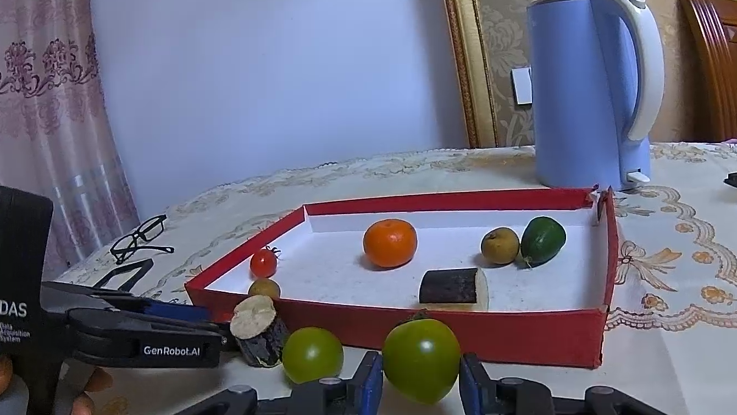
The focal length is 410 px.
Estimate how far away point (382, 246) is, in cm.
32.7
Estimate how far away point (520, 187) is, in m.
0.49
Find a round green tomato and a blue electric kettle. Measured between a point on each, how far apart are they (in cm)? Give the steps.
Round green tomato: pixel (420, 352), depth ≈ 13.7 cm
Blue electric kettle: pixel (597, 49), depth ≈ 36.9 cm
Gap in the image plane ≈ 32.3 cm
Depth gap = 36.9 - 13.7 = 23.2 cm
Total distance = √(gap in the image plane² + depth gap²) = √(32.3² + 23.2²) = 39.8 cm
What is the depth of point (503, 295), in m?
0.27
